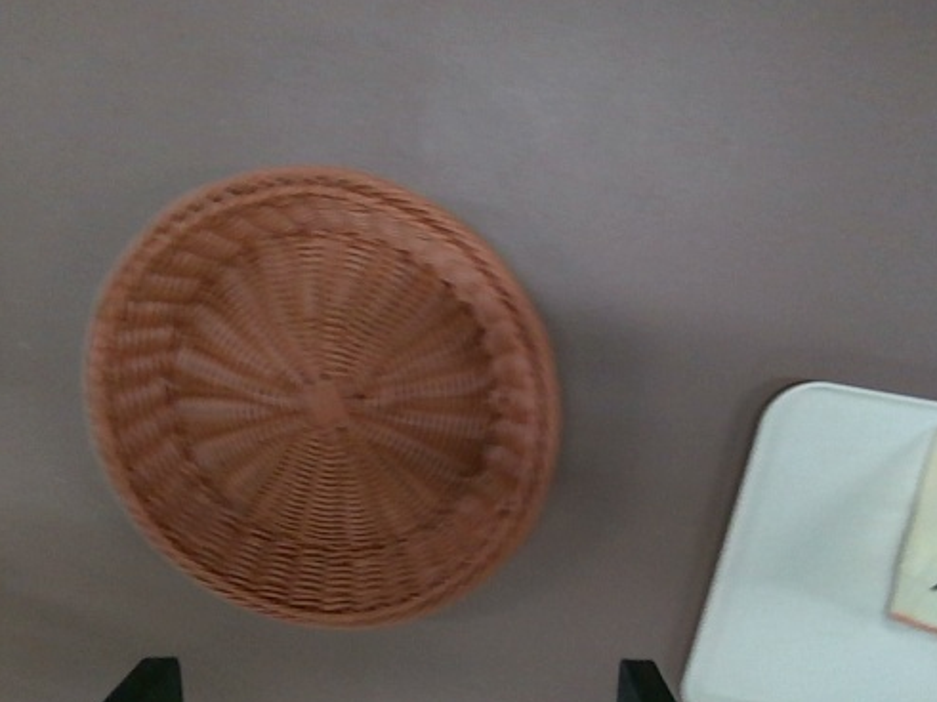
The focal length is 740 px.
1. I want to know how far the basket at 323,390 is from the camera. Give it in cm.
49.6
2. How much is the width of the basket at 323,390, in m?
0.290
